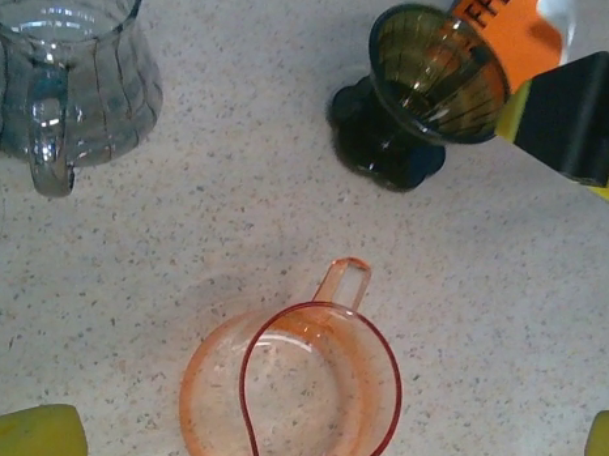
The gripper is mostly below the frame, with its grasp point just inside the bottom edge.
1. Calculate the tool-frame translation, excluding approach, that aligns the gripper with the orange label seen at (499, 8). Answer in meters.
Right 0.128 m, then up 0.062 m.
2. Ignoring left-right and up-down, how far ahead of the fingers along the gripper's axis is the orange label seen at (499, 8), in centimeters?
37.5 cm.
